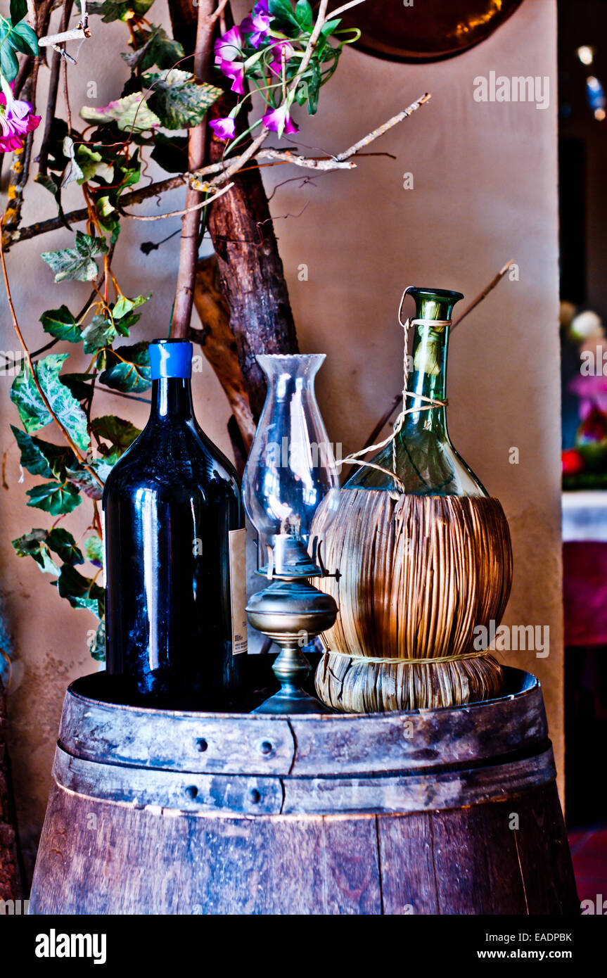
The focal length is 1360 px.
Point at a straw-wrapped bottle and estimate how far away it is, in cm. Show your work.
Location: (416, 556)
Edges: (404, 708), (433, 288)
Size in pixels = √((433 − 404)² + (708 − 288)²) = 421 px
Physical size ≈ 48.9 cm
Depth = focal length × physical size ÷ size in pixels = 1360 × 48.9 ÷ 421 = 158.0 cm
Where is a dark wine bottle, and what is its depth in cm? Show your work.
Location: (173, 556)
Edges: (170, 340), (176, 706)
Size in pixels = √((176 − 170)² + (706 − 340)²) = 366 px
Physical size ≈ 44.5 cm
Depth = focal length × physical size ÷ size in pixels = 1360 × 44.5 ÷ 366 = 165.4 cm
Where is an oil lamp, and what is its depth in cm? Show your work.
Location: (290, 523)
Edges: (290, 356), (290, 711)
Size in pixels = 711 − 356 = 355 px
Physical size ≈ 43.2 cm
Depth = focal length × physical size ÷ size in pixels = 1360 × 43.2 ÷ 355 = 165.5 cm
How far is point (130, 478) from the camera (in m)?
1.668
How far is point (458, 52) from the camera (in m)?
2.296
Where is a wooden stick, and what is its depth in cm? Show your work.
Location: (219, 170)
Edges: (5, 243), (427, 100)
Size in pixels = √((427 − 5)² + (243 − 100)²) = 446 px
Physical size ≈ 60.8 cm
Depth = focal length × physical size ÷ size in pixels = 1360 × 60.8 ÷ 446 = 185.4 cm
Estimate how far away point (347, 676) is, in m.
1.600
